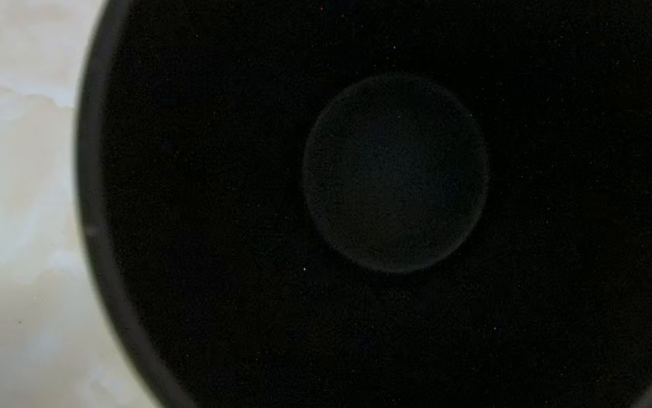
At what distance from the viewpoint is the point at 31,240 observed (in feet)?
0.587

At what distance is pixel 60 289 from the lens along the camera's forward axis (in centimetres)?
17.8

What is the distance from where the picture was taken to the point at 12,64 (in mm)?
179

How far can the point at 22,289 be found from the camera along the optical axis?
17.9cm

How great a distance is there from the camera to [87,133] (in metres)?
0.068

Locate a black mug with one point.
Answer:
(406, 149)

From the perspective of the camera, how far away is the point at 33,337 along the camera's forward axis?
0.179 meters

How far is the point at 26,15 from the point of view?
0.584 ft
